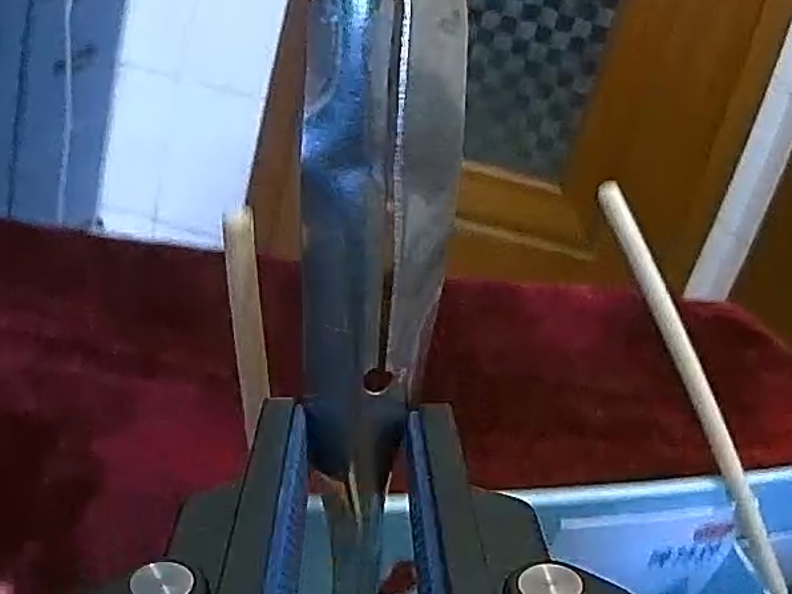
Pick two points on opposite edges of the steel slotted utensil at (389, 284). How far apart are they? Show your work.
True span ≈ 1.8 cm
Edges: (302, 281), (440, 287)
Span in the image = √((440 - 302)² + (287 - 281)²) = 138 px
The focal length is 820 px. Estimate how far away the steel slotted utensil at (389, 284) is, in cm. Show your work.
Depth = focal length · true span / span in the image = 820 · 1.8 / 138 = 10.7 cm
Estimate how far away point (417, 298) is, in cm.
10.8
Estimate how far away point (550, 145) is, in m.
1.448
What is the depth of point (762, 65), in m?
1.340
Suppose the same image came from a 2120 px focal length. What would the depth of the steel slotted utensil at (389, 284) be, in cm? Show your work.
Depth = focal length · true span / span in the image = 2120 · 1.8 / 138 = 27.7 cm
